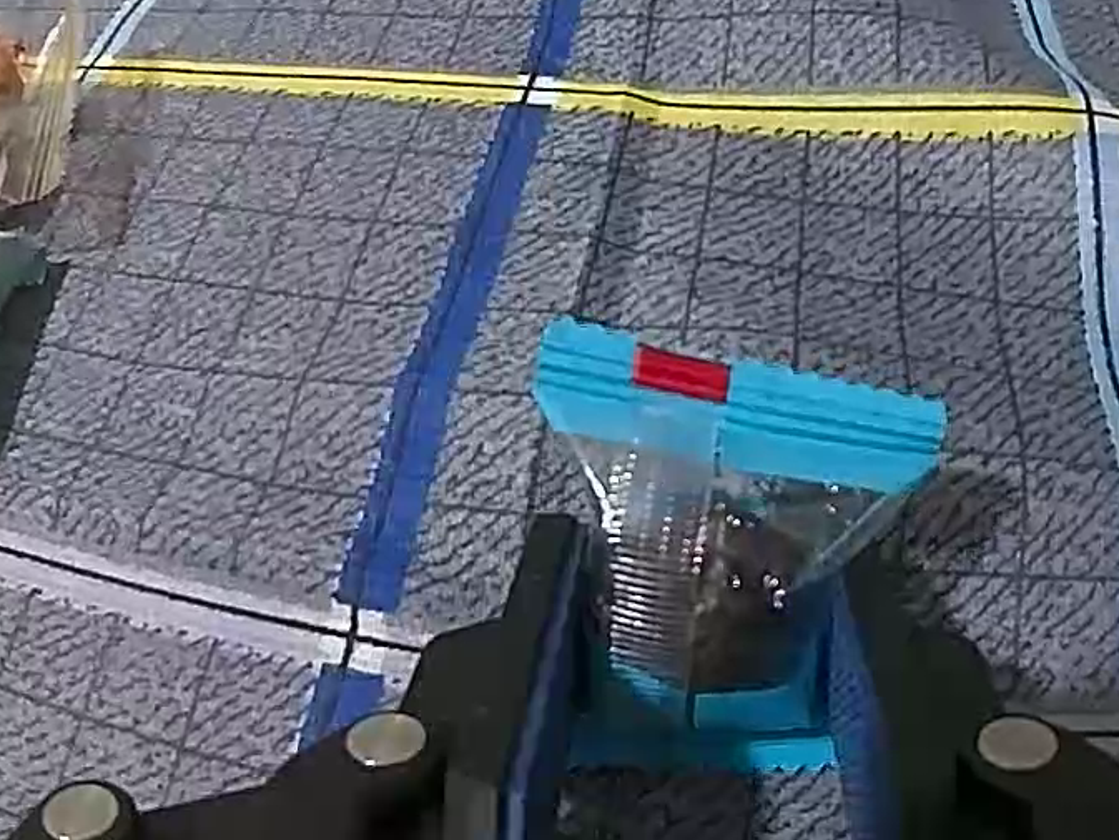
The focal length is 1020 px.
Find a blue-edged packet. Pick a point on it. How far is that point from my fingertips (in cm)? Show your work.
Where the fingertips would meet: at (702, 559), depth ≈ 12.9 cm
Blue-edged packet: at (735, 481), depth ≈ 10.3 cm
Forward = object depth - fingertip depth = 10.3 - 12.9 = -2.6 cm
Right of the fingertips ≈ 0.3 cm
Down from the fingertips ≈ -1.6 cm
Distance = √(forward² + right² + down²) = √((-2.6)² + 0.3² + (-1.6)²) = 3.1 cm
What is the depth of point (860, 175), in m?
0.17
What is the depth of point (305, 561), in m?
0.13
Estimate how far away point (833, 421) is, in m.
0.11
